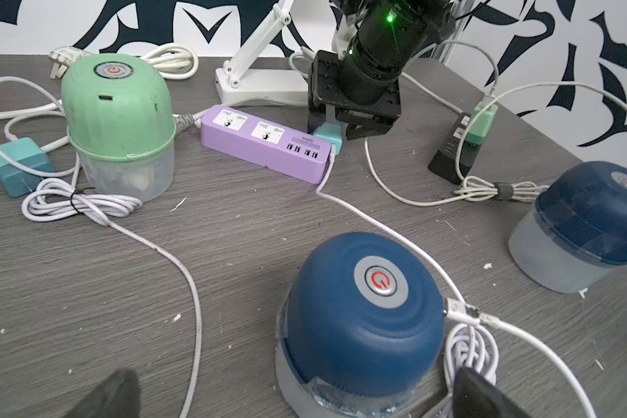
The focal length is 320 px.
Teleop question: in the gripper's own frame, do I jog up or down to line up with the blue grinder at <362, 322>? down
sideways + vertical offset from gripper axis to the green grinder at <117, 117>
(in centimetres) 13.3 centimetres to the left and 3.2 centimetres up
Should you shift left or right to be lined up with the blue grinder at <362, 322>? right
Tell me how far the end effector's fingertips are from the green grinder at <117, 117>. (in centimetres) 23.7 centimetres
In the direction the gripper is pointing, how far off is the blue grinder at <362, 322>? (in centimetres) 5.4 centimetres
